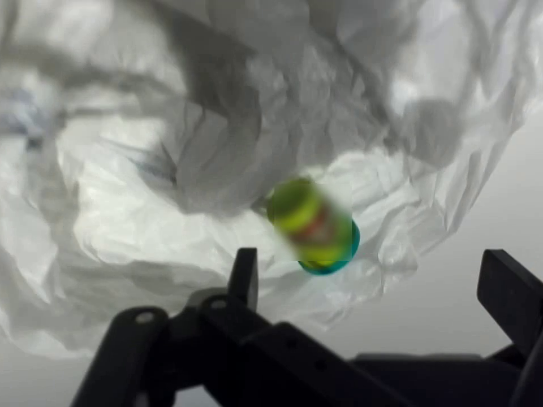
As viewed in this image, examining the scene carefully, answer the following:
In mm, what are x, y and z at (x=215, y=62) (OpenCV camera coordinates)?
(-28, -73, 216)

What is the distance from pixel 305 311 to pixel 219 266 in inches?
3.02

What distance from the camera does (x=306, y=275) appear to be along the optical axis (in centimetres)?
33.4

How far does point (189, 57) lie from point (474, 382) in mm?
188

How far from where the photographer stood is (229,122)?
0.788 ft

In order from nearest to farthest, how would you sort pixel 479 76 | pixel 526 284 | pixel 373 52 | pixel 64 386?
pixel 526 284
pixel 373 52
pixel 479 76
pixel 64 386

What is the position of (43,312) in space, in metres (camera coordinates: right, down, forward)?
(-0.122, 0.059, 0.229)

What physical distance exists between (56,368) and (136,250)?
0.196 m

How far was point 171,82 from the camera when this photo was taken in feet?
0.723

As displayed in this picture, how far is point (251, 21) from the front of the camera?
20.3 cm

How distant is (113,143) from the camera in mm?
238

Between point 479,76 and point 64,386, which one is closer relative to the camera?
point 479,76

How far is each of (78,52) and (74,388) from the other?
0.388m

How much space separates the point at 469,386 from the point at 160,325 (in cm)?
7.3

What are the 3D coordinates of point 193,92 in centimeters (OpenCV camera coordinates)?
(-4.2, -6.0, 22.7)

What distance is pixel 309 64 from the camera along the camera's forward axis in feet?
0.742

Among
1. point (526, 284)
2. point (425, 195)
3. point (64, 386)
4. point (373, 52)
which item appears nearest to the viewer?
point (526, 284)

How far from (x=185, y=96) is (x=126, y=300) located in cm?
14.8

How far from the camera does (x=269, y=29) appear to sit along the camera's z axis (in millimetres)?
210

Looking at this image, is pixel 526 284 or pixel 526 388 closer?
pixel 526 388

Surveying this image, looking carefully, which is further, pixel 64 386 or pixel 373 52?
pixel 64 386

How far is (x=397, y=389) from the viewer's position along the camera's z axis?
8.5 cm

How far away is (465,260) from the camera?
0.419 m
